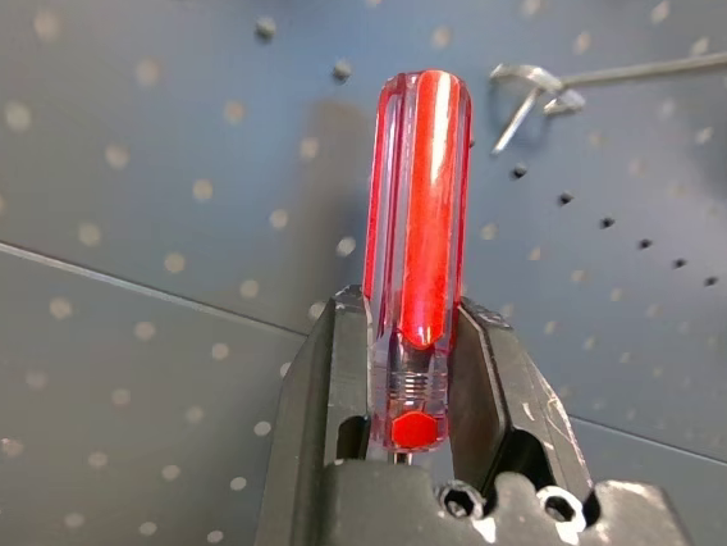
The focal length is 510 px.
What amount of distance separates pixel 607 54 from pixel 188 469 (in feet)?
0.75

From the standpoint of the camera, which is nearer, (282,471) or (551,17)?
(282,471)

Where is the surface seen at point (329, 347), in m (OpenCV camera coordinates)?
(-0.007, 0.014, 0.095)

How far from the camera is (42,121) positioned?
5.69 inches

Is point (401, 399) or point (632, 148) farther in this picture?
point (632, 148)

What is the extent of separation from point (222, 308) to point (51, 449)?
7.2 cm

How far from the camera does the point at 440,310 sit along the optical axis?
0.11m

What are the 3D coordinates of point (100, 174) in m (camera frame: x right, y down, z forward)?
(-0.080, -0.030, 0.152)

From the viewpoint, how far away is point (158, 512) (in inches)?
7.12

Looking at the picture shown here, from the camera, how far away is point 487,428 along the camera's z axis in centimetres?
8.5

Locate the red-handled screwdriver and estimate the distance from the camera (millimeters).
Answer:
[428,231], 111 millimeters

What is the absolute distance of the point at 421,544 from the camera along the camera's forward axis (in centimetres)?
5.4

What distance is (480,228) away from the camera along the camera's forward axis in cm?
19.7

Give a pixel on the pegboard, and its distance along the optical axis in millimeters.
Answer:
(119, 346), 163 millimeters

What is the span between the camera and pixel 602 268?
21.8 cm

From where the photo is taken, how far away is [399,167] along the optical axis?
0.12 m

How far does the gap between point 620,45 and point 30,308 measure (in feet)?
0.77

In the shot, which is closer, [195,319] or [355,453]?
[355,453]

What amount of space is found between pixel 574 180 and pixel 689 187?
65mm
